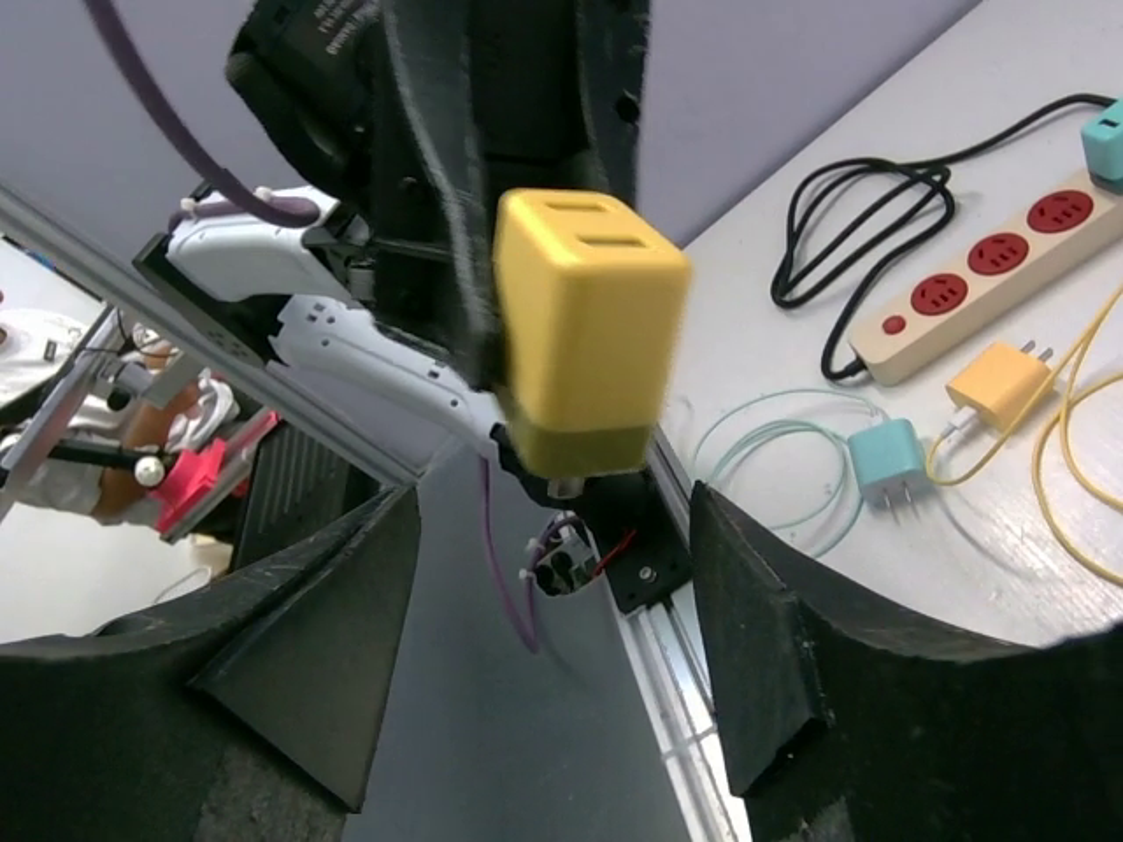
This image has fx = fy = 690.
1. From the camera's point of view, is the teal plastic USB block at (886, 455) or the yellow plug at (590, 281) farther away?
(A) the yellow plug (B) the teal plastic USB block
(B)
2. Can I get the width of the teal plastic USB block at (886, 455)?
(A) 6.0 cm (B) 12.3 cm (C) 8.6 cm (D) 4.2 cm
(D)
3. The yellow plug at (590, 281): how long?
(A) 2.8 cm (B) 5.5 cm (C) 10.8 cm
(B)
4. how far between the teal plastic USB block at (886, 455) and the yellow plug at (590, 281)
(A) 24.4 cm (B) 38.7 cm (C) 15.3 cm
(B)
